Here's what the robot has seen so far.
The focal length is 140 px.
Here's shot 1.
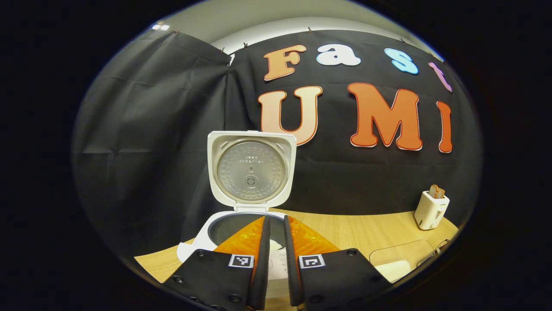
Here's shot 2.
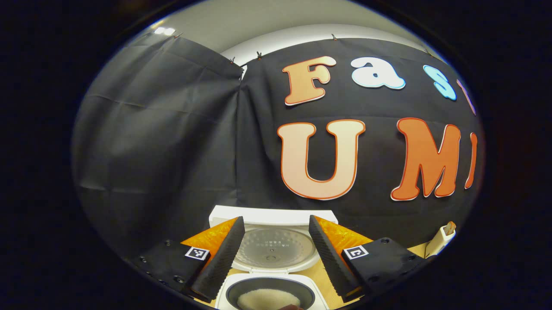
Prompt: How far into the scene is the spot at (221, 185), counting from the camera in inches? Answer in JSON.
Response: {"value_in": 25.6}

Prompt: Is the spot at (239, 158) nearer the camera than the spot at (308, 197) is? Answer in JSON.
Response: {"value": false}

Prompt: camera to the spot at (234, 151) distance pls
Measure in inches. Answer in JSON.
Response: {"value_in": 29.5}

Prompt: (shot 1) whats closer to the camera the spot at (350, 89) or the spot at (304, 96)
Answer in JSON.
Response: {"value": "spot at (350, 89)"}

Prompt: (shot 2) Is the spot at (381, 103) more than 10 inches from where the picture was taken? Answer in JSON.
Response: {"value": true}

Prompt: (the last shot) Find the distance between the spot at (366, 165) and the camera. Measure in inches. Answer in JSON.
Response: {"value_in": 15.3}

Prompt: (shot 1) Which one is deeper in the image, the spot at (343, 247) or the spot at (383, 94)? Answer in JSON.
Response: {"value": "spot at (383, 94)"}

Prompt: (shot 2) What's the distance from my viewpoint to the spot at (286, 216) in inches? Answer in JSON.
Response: {"value_in": 8.6}

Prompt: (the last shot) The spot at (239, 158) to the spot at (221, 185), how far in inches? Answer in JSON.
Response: {"value_in": 7.7}

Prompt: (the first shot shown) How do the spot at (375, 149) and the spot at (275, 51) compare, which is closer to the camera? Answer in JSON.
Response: {"value": "spot at (375, 149)"}

